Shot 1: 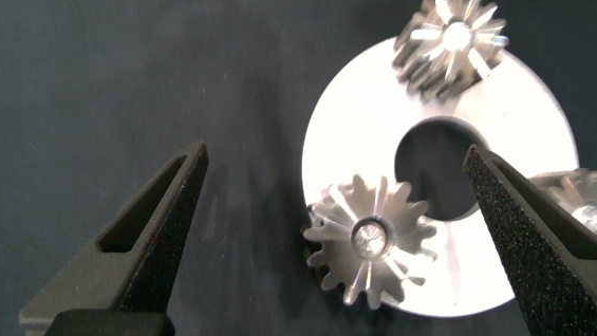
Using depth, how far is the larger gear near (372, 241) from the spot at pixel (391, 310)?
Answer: About 0.062 m.
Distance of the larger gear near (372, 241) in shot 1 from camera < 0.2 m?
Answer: Yes.
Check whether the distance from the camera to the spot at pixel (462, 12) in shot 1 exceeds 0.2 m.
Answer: No.
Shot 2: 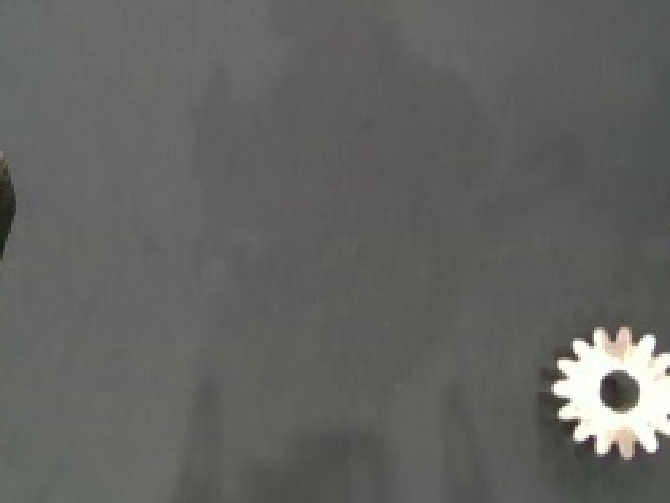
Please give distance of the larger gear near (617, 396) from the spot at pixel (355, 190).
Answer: About 0.146 m.
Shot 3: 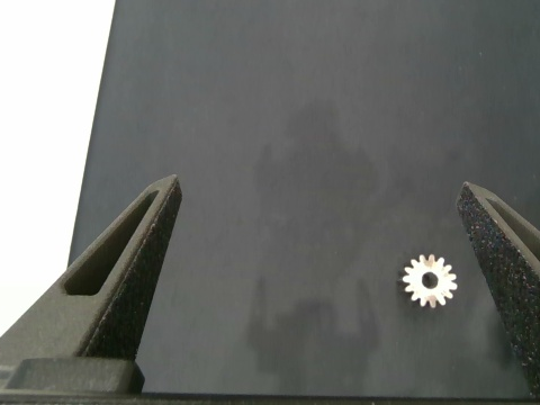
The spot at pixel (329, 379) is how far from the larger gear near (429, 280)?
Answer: About 0.146 m.
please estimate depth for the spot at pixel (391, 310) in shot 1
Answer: About 0.166 m.
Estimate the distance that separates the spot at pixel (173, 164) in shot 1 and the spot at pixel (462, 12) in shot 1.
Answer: About 0.136 m.
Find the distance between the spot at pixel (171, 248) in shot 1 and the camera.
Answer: About 0.092 m.
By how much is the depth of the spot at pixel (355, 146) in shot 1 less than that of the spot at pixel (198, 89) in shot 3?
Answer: 0.298 m.
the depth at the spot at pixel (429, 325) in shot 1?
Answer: About 0.166 m.
